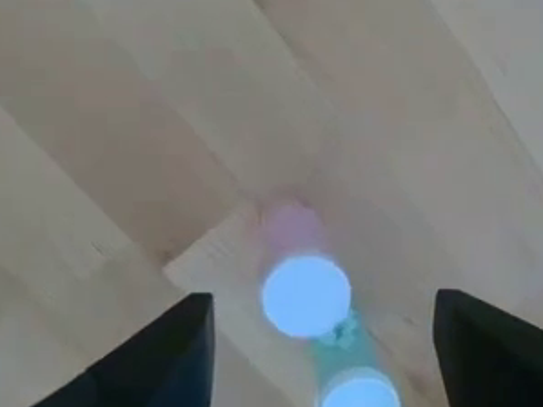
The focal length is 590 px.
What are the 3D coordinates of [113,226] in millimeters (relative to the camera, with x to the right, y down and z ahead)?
(-61, 9, 228)

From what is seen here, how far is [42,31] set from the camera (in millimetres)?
205

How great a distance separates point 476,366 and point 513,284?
168 mm

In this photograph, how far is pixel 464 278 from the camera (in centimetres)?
24.0

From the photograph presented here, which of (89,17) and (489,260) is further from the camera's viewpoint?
(489,260)

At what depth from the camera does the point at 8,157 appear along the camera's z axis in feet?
0.715

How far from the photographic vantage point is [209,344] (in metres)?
0.092

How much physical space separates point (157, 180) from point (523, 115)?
0.140 m

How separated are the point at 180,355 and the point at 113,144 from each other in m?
0.155

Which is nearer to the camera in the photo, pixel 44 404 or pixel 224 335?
pixel 44 404

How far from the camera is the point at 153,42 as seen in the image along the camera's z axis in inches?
8.16

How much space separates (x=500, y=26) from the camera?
20.9 cm

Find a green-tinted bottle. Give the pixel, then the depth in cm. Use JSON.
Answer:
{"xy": [356, 400], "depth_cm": 18.3}

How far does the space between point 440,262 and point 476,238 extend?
0.67 inches

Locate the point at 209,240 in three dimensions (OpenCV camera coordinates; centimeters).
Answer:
(-2.4, 1.5, 23.1)

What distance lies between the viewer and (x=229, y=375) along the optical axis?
25.0cm

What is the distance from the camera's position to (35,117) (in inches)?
8.42
